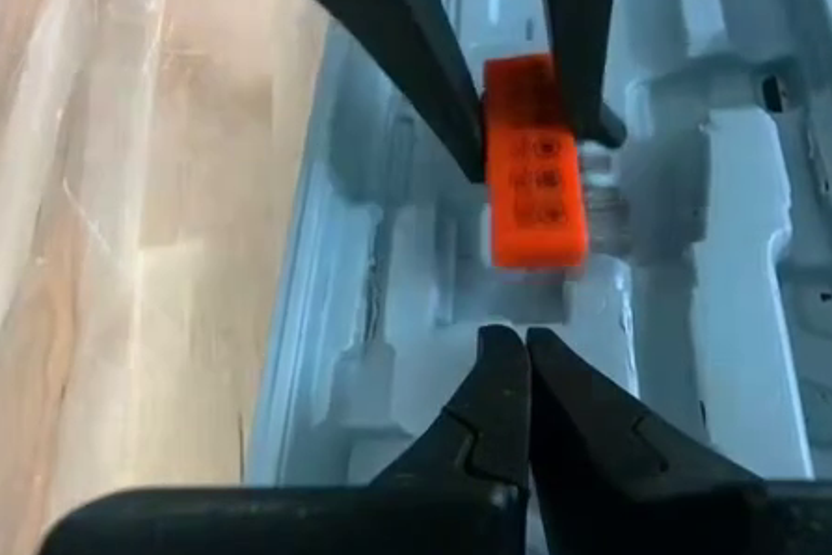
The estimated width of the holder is 0.7 inches.
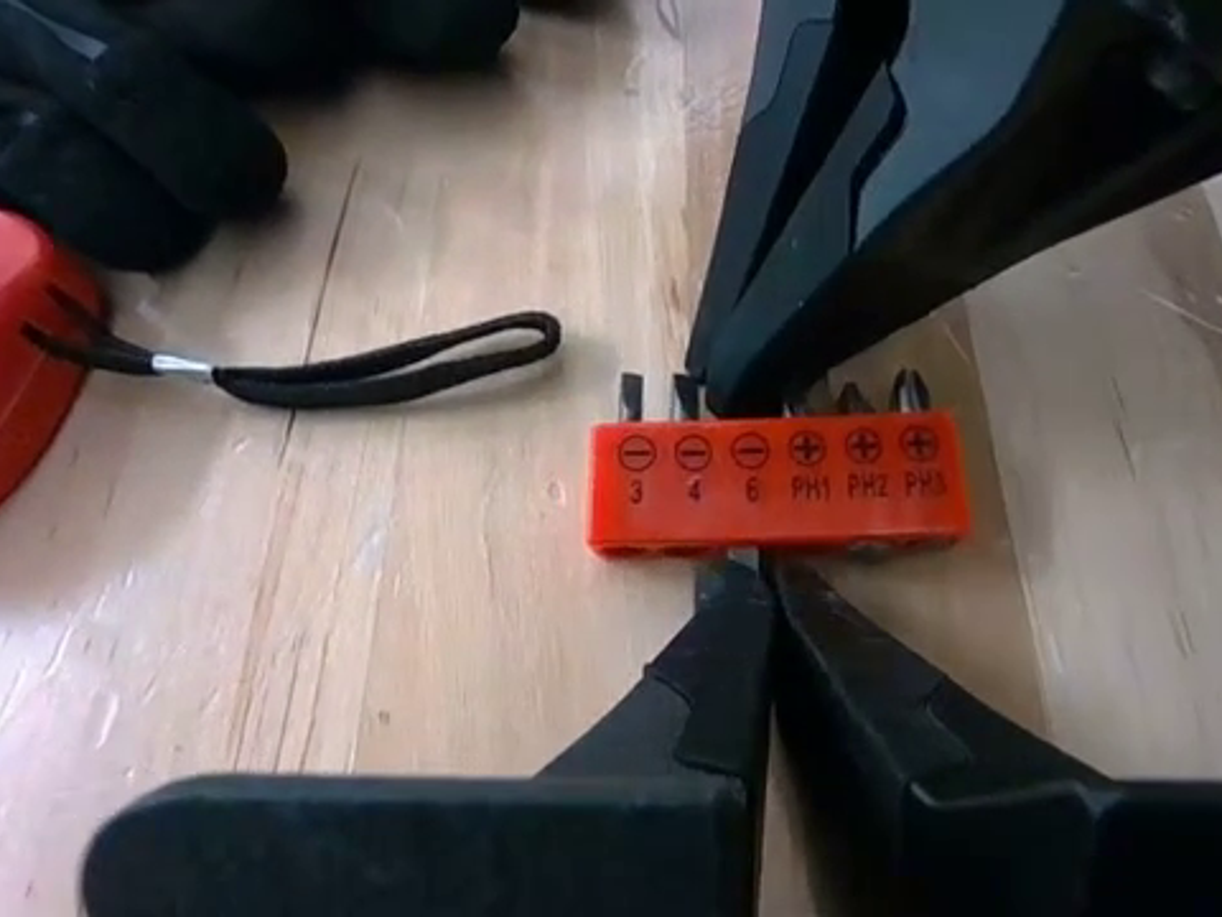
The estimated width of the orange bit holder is 0.7 inches.
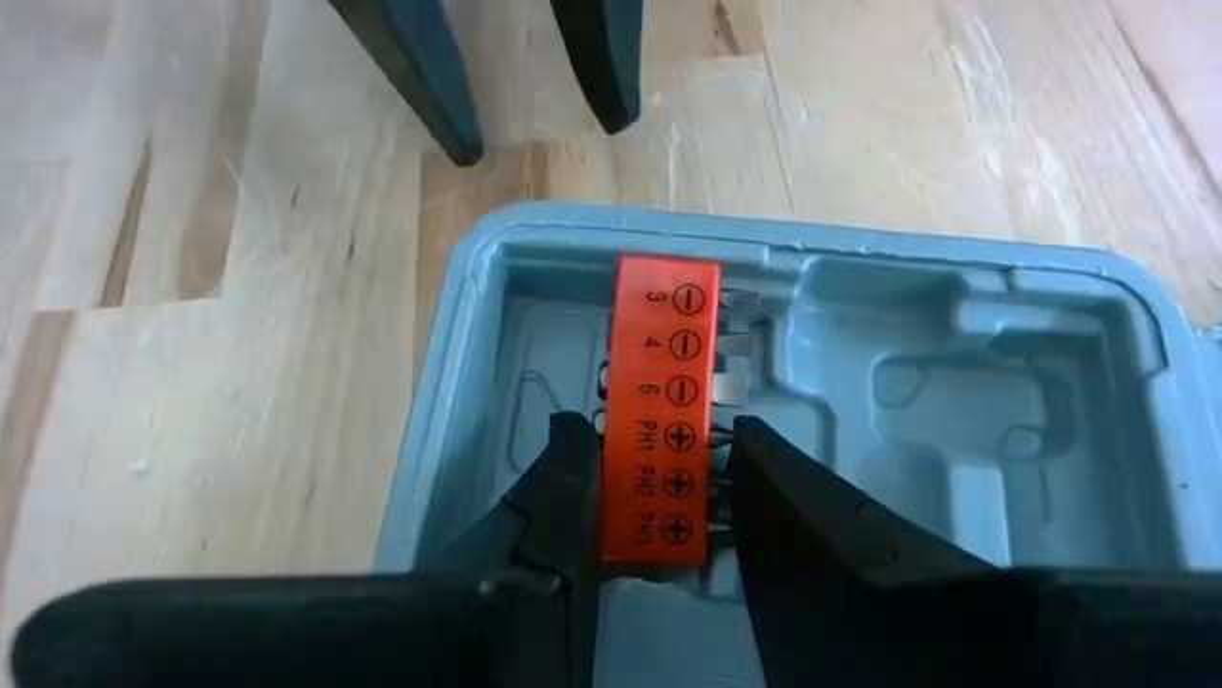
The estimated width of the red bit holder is 0.7 inches.
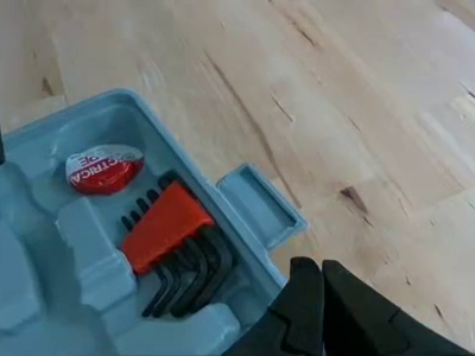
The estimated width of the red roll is 1.4 inches.
